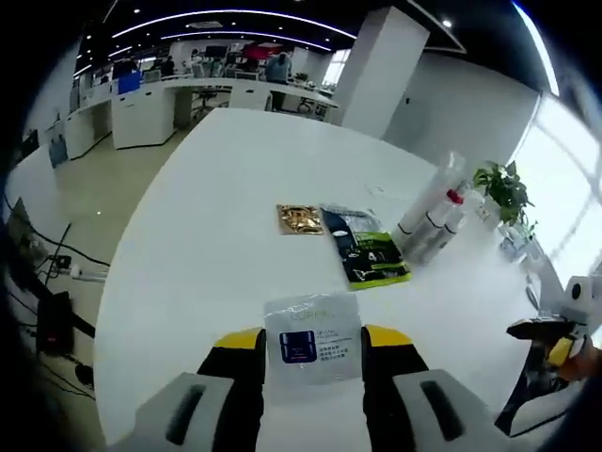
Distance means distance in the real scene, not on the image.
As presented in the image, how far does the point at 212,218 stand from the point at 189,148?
9.93 inches

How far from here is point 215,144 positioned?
390 millimetres

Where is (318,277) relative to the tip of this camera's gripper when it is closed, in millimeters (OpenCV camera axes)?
(12, -6, 106)

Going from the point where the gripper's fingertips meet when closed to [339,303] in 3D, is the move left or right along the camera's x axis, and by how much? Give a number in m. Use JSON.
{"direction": "right", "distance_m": 0.020}

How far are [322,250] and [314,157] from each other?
0.981 feet

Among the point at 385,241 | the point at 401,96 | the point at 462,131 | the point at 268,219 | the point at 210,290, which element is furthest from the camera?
the point at 401,96

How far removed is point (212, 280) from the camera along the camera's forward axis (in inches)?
7.33

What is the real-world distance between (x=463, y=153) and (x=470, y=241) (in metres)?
2.307

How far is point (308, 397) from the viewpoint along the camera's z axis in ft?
0.440

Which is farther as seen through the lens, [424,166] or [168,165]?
[424,166]

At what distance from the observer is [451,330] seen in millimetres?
225

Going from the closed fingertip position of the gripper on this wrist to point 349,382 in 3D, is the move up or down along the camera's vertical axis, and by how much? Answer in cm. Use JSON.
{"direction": "down", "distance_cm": 8.7}

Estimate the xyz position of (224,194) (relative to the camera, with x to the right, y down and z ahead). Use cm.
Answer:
(-13.2, -6.8, 28.1)

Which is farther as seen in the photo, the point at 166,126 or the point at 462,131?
the point at 462,131

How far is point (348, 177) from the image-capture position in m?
0.443

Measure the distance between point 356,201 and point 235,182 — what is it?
226 mm

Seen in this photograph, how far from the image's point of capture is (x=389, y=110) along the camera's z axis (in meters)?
2.158

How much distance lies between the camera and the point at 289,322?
11.2 centimetres

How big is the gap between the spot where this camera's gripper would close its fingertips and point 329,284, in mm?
106

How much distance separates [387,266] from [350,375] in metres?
0.197

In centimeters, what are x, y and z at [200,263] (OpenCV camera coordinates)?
(-12.0, 2.7, 19.4)

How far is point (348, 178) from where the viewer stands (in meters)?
0.440

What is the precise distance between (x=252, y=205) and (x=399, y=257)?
0.239m

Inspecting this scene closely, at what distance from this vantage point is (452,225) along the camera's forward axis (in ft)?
0.836

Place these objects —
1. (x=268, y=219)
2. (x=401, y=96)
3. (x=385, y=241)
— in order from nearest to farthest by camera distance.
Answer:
(x=268, y=219)
(x=385, y=241)
(x=401, y=96)

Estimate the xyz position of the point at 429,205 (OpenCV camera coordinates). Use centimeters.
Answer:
(17.4, -4.8, 25.0)

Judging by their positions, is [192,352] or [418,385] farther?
[192,352]
